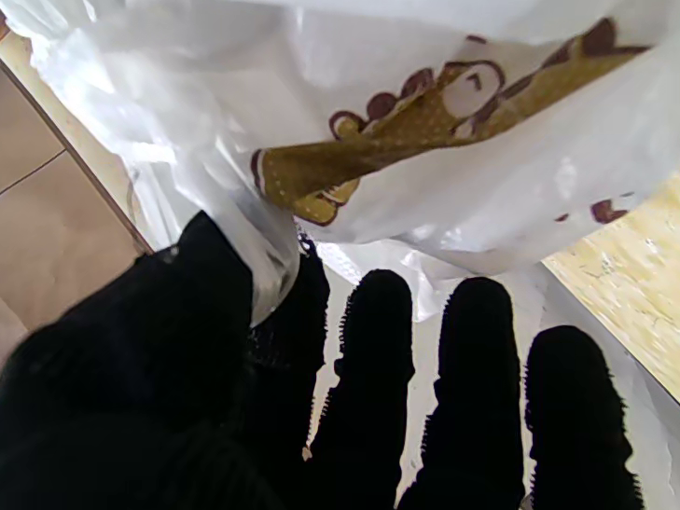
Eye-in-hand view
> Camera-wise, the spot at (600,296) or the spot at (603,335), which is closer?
the spot at (600,296)
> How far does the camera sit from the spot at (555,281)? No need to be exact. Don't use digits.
fifty-eight centimetres
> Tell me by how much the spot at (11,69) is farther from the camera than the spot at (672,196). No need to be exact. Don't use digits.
thirty-eight centimetres
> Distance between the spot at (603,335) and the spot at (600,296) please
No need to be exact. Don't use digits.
eleven centimetres
